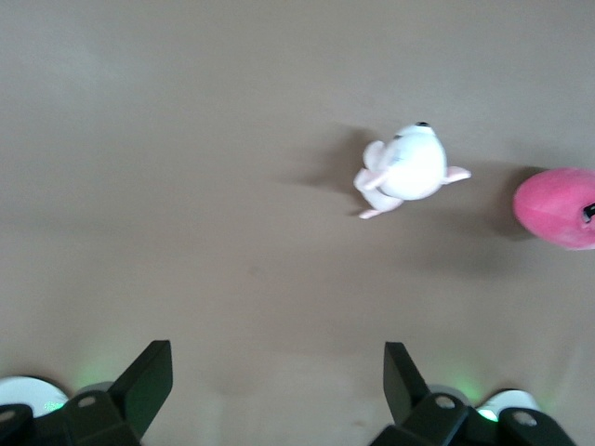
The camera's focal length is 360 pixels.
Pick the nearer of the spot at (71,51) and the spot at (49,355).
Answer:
The spot at (71,51).
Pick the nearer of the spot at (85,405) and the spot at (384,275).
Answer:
The spot at (85,405).
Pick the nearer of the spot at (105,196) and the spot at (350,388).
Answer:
The spot at (105,196).
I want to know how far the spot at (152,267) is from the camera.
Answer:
25.3 inches.
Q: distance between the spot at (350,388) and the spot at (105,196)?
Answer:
24.7 inches.
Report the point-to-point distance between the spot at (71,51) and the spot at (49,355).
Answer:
20.7 inches.
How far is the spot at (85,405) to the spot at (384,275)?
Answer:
26.3 inches.
